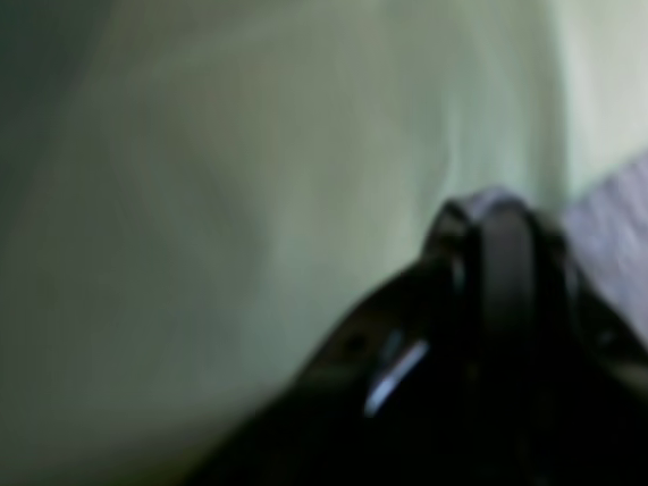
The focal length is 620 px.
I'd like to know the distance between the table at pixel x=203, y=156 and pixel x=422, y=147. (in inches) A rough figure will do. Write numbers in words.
Four inches.
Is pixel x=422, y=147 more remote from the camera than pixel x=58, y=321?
Yes.
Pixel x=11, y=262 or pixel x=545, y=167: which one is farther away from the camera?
Pixel x=545, y=167.
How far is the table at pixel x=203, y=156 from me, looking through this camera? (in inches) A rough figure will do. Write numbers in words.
Ten inches.
